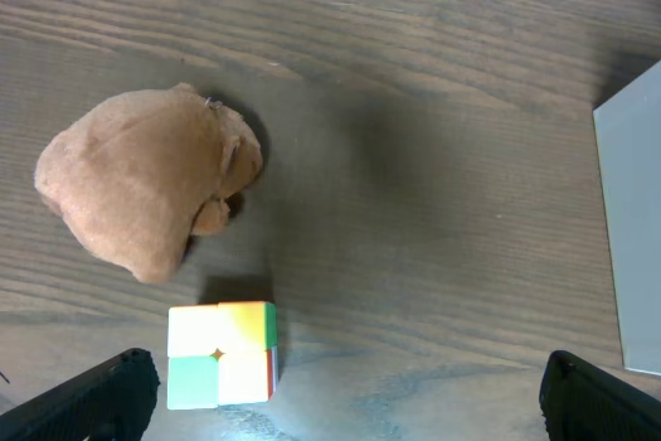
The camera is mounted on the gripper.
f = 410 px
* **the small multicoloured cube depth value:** 205 mm.
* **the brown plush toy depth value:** 190 mm.
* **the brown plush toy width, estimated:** 98 mm.
